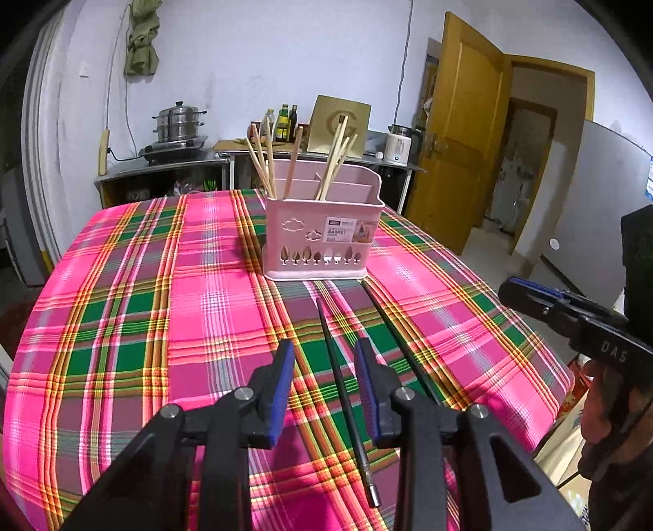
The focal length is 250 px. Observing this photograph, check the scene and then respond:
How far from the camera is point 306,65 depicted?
1.15 m

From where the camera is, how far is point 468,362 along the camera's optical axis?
0.25m

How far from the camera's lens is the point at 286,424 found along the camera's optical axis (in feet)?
0.58

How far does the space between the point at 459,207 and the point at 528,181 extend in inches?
105.75

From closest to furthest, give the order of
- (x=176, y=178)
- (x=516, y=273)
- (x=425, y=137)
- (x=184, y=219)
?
(x=184, y=219), (x=176, y=178), (x=425, y=137), (x=516, y=273)

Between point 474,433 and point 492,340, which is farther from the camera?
point 492,340

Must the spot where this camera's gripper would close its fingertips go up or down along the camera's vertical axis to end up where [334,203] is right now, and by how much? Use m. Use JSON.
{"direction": "up", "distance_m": 0.123}

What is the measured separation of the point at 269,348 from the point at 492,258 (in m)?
2.80

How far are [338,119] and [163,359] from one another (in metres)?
1.24

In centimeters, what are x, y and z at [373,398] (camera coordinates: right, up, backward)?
(1.7, -4.1, -7.9)

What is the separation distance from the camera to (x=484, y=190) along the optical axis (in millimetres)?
1736

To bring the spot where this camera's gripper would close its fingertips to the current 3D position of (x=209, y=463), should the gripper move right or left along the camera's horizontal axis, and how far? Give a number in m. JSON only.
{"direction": "left", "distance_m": 0.029}

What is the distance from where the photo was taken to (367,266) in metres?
0.39

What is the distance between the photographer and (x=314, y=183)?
306 millimetres

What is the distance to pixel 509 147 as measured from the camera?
8.211 ft

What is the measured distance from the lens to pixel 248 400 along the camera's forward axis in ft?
0.24

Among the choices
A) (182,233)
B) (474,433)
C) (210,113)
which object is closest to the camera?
(474,433)

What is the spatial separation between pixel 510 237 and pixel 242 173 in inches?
153.10

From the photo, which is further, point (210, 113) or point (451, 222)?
point (451, 222)

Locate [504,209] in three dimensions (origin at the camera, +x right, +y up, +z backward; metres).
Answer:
(2.862, 1.128, -3.092)

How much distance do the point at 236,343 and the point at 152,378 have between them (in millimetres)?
94

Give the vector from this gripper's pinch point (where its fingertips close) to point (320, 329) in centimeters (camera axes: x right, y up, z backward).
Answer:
(-0.3, -1.8, -13.7)

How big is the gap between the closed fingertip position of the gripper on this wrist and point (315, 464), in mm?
107

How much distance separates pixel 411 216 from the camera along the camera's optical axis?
5.308 ft

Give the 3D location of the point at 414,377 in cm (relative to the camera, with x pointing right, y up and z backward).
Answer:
(9.4, -9.8, -23.1)

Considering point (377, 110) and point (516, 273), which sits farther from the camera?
point (516, 273)

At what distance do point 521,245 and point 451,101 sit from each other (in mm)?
2154
